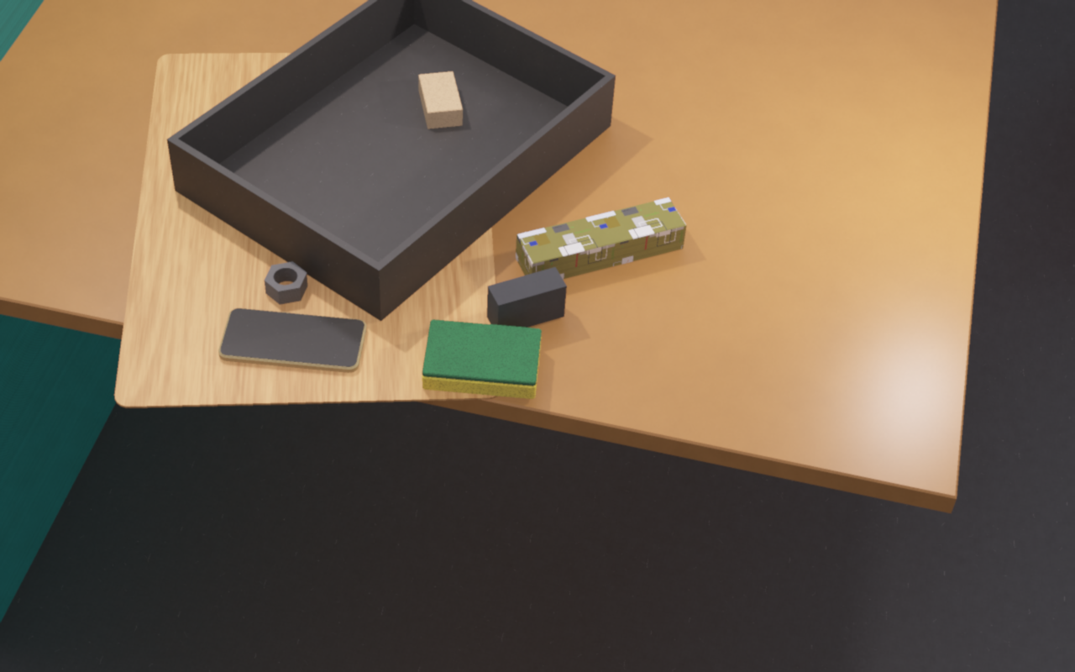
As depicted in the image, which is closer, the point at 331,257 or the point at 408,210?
the point at 331,257

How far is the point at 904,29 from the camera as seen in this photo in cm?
211.2

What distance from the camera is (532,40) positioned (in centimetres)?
195.0

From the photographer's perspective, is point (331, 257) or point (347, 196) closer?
point (331, 257)

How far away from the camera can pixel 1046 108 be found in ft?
10.354

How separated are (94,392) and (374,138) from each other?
0.799 meters

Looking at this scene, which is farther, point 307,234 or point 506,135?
point 506,135

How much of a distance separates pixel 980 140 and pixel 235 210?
86.0 cm

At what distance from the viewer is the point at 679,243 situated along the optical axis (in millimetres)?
1827

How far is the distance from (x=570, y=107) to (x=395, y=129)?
211 mm

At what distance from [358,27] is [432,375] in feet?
1.688

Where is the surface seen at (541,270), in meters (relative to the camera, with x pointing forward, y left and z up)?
(1.775, -0.004, 0.068)

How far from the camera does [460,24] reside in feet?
6.607

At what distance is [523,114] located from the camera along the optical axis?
77.37 inches

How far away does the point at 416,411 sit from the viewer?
2.607 metres

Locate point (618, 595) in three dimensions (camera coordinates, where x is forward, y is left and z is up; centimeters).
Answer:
(239.9, -11.4, -36.7)

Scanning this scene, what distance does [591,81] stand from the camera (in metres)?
1.927
